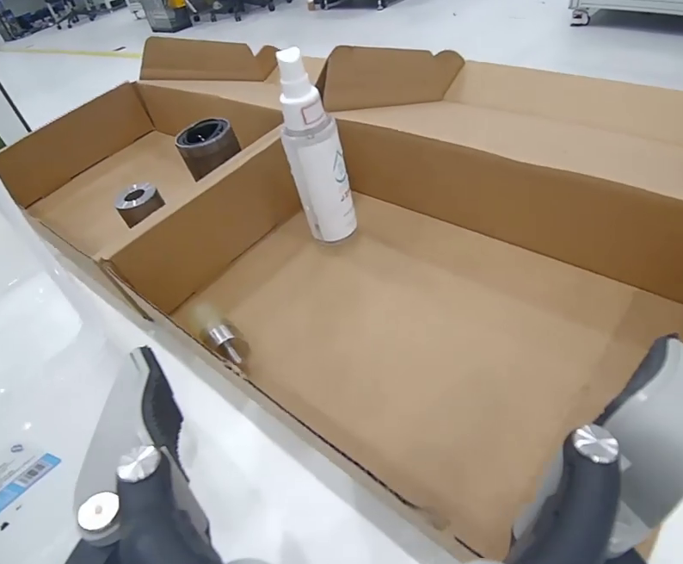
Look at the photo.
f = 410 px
Please report the distance between the lens and the point at (612, 342). (Unit: cm) Answer in JSON.
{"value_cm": 22.8}
The point at (199, 33) nearer to the lens than the point at (372, 269)? Answer in JSON.
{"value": false}
closer to camera: the point at (316, 387) or the point at (443, 179)? Answer in JSON.
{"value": "point at (316, 387)"}
Give me the depth of the point at (292, 282). (Unit: cm) Answer in JSON.
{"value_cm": 32.7}
Could you estimate how far the point at (96, 12) is from the camera (cm)? Answer in JSON.
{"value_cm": 511.7}
